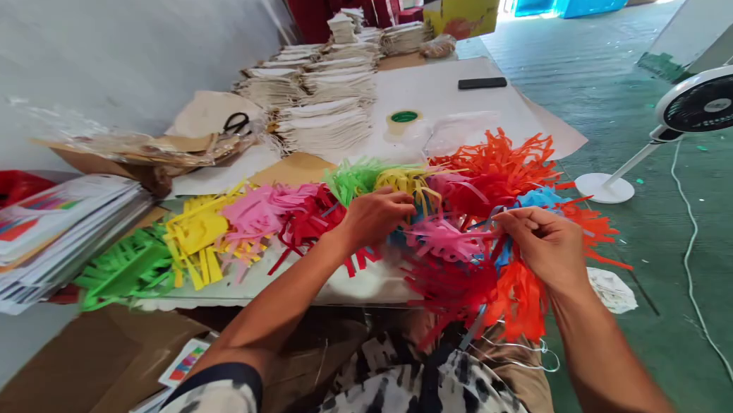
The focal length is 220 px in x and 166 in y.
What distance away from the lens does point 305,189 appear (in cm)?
52.3

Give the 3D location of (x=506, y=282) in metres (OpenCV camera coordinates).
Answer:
(0.200, 0.145, 0.289)

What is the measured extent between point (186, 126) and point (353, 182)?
0.79m

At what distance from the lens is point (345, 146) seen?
0.63 metres

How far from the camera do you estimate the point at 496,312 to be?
0.962 feet

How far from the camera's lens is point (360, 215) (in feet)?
1.06

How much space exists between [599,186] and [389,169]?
5.039ft

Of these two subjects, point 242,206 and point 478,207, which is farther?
point 242,206

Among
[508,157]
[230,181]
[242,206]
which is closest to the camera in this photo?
[508,157]

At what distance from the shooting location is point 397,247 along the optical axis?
405mm

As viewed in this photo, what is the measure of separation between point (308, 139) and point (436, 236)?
0.47 metres

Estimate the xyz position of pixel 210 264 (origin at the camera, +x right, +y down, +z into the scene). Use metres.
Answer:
(-0.317, 0.159, 0.513)

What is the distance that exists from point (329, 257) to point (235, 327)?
14.8cm

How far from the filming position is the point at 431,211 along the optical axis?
403mm

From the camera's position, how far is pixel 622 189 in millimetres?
1121

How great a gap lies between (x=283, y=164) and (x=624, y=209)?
1851 millimetres

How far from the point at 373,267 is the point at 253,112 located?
2.536 ft

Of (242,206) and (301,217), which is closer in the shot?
(301,217)

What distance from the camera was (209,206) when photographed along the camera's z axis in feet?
1.89

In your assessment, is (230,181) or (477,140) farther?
(230,181)

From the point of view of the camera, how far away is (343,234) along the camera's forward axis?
314 millimetres

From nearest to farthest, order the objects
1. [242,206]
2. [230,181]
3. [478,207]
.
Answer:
[478,207], [242,206], [230,181]

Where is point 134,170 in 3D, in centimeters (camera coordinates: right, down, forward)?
(-62.9, -13.3, 72.1)
